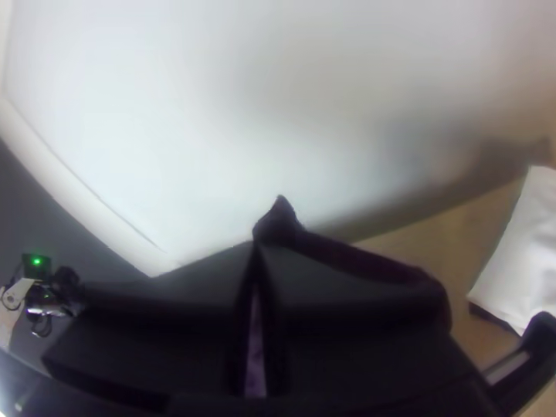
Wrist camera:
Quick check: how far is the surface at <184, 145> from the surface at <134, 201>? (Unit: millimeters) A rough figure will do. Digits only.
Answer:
464
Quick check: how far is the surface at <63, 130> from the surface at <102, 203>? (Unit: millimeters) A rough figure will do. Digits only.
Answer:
434
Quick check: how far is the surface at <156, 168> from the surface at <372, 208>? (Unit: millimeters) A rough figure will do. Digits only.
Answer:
666
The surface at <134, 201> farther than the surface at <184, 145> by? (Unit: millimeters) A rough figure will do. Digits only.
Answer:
293
